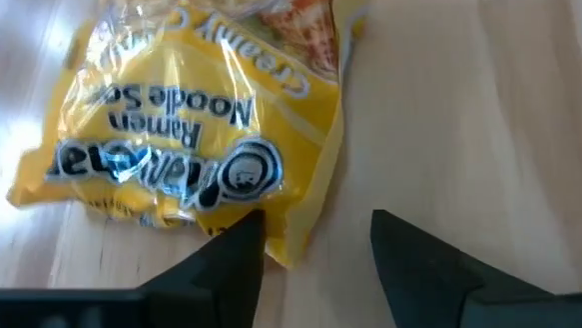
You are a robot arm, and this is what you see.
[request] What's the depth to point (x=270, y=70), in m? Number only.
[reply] 0.103
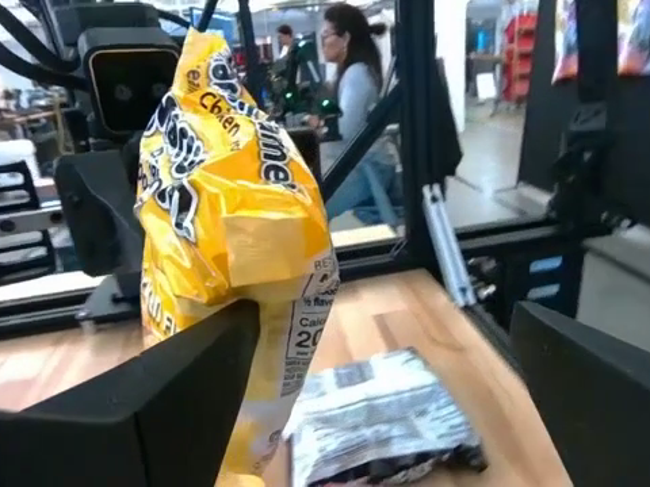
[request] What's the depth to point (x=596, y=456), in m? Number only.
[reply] 0.074
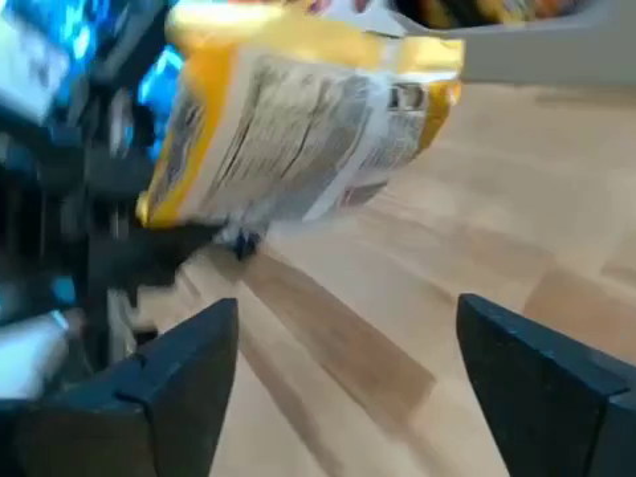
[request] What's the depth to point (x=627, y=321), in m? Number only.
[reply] 0.192
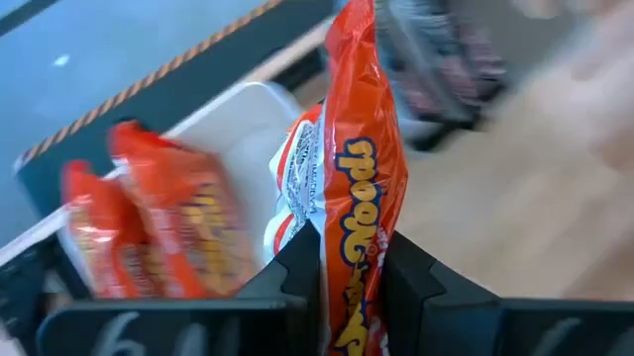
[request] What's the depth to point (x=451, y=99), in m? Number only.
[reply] 0.215
